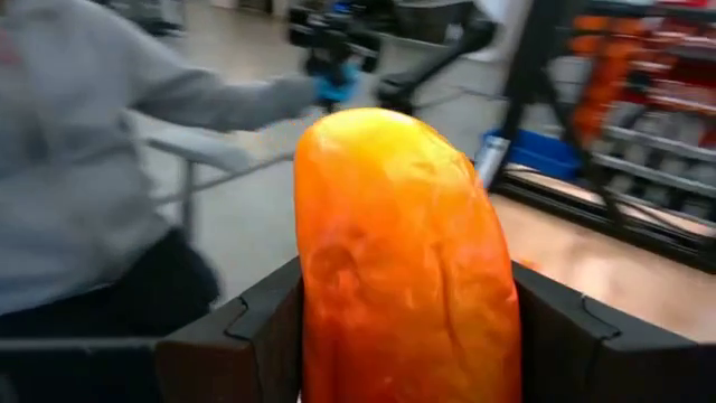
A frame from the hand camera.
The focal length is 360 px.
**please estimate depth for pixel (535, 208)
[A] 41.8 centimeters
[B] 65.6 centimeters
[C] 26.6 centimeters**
[B] 65.6 centimeters

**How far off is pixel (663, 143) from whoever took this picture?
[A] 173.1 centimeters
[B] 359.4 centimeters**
[A] 173.1 centimeters

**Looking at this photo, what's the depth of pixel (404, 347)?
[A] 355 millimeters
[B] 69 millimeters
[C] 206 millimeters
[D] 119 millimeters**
[B] 69 millimeters

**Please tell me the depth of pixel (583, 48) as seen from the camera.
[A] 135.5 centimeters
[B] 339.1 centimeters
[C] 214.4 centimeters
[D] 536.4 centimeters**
[C] 214.4 centimeters

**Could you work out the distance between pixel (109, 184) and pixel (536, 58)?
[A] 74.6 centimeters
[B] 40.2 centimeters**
[A] 74.6 centimeters

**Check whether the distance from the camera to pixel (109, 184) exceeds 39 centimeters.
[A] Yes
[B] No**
[A] Yes

